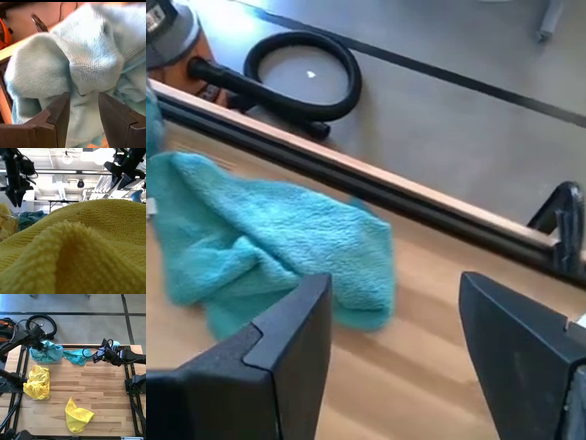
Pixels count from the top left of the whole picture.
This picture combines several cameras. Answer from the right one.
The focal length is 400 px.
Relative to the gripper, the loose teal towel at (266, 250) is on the left.
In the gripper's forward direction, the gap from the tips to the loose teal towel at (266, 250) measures 21.3 centimeters.
